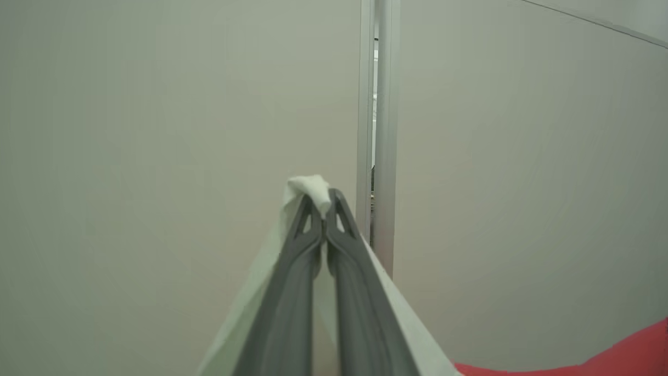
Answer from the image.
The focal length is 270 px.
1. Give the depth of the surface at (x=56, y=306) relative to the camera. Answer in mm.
351 mm
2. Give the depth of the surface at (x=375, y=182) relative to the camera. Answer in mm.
478 mm
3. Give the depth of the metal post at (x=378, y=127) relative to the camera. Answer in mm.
464 mm
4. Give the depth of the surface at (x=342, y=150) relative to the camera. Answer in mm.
454 mm
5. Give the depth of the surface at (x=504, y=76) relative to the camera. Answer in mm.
510 mm
